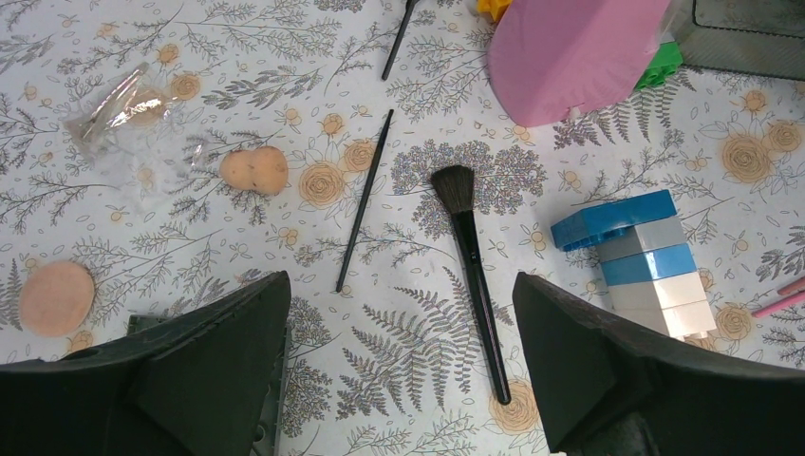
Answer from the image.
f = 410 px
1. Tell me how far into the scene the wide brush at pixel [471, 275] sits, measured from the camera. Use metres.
~0.324m
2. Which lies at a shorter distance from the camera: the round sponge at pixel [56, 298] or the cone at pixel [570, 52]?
the cone
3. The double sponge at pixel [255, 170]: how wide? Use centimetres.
~3.2cm
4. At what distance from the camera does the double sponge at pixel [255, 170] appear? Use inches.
~12.4in
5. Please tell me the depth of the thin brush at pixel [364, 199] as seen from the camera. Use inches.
~13.5in
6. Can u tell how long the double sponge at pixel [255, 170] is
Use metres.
~0.055m
